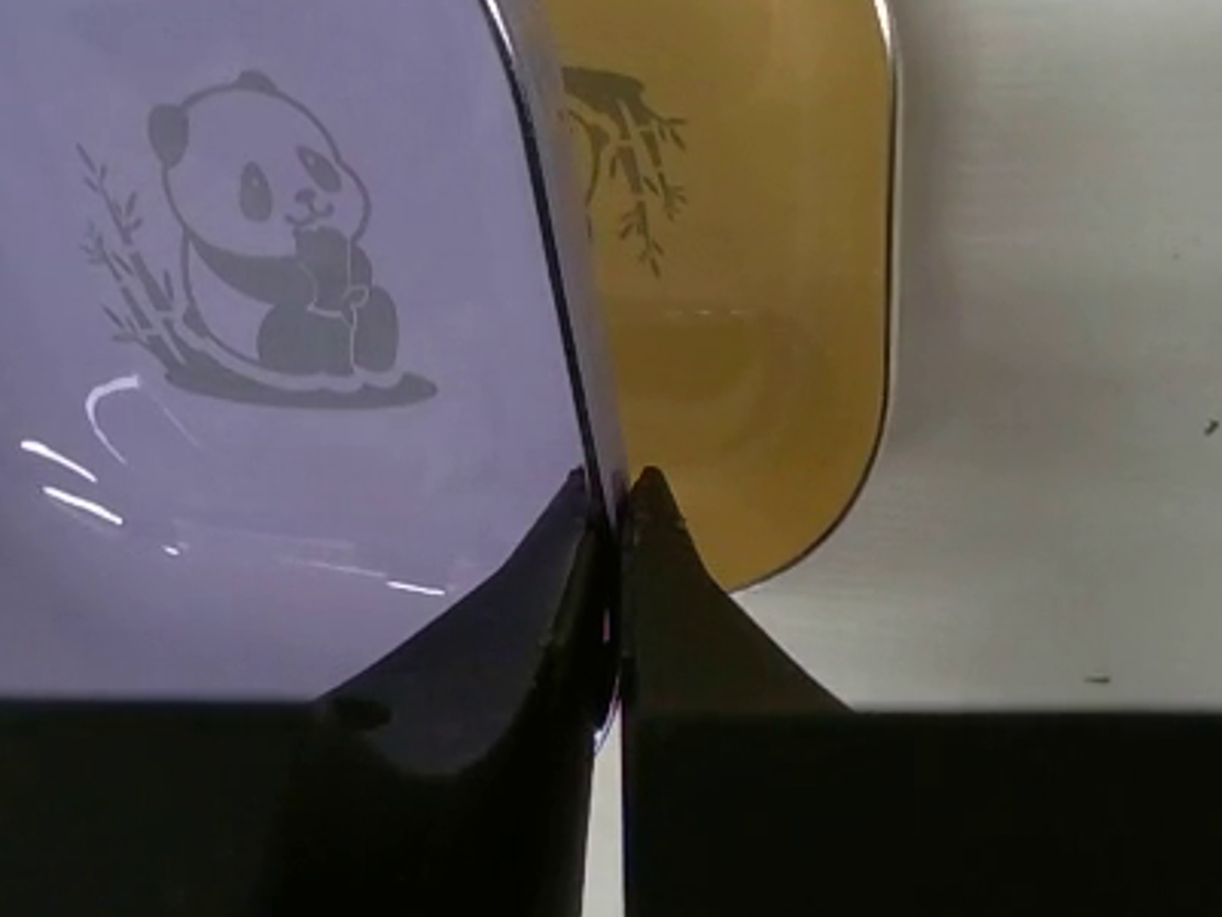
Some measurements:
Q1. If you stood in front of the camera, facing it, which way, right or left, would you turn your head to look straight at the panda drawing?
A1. Right

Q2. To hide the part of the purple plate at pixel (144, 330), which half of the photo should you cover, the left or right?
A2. Left

